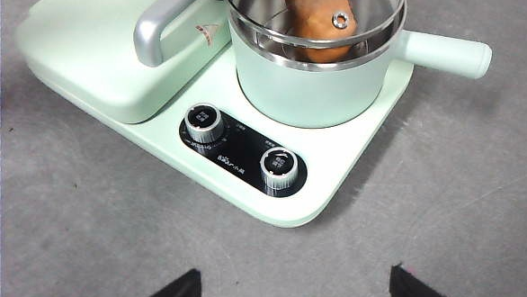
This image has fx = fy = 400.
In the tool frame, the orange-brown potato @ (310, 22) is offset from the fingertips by 1 inch right, 3 inches up and 11 inches forward.
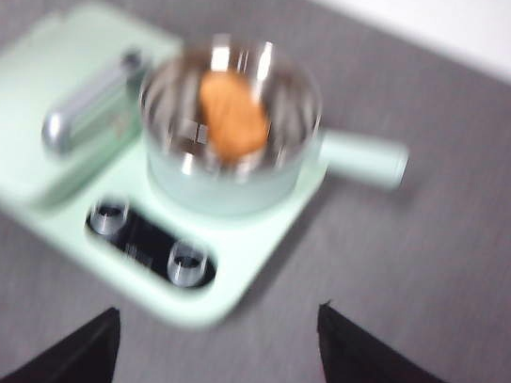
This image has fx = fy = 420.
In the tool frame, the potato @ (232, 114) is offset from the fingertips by 0 inches right, 1 inch up and 11 inches forward.
